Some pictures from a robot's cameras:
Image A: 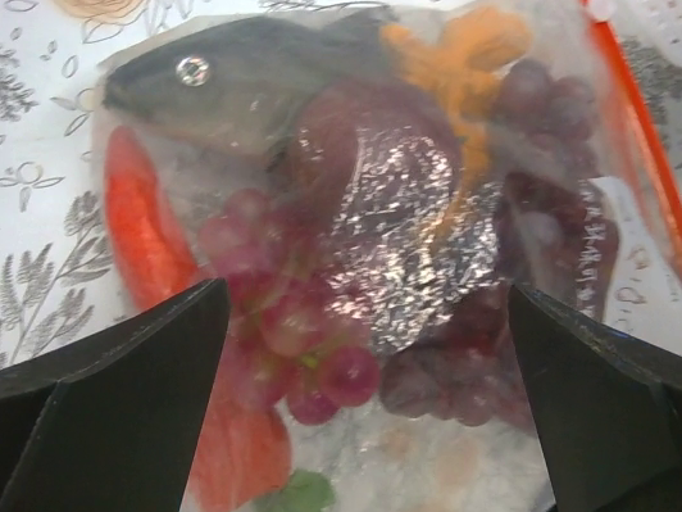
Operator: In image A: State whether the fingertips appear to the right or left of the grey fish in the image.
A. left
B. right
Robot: B
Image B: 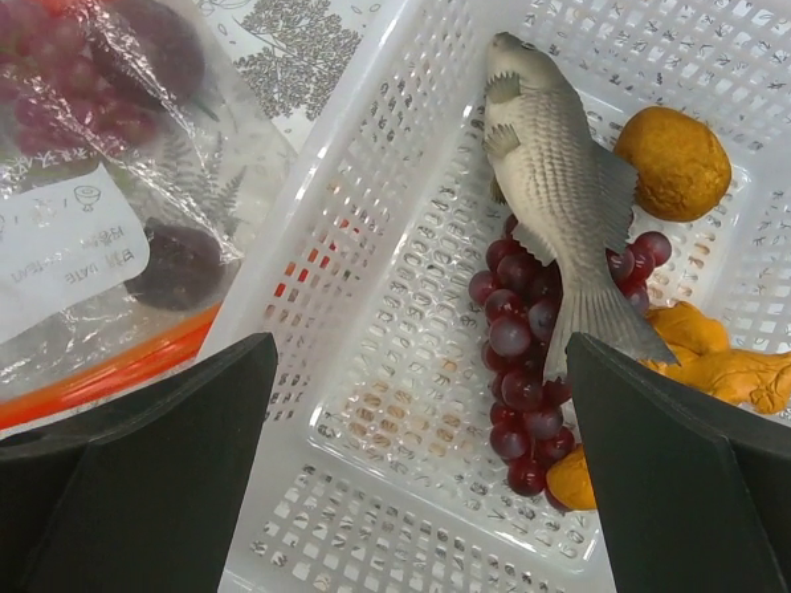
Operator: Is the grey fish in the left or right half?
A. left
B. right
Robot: B
